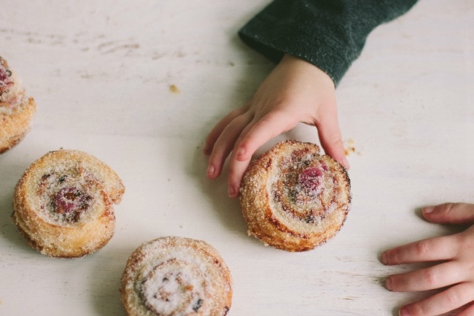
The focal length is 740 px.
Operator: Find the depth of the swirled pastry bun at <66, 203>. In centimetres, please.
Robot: The camera is 46.6 centimetres from the swirled pastry bun at <66, 203>.
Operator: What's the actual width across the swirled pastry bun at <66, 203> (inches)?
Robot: I'd say 2.8 inches.
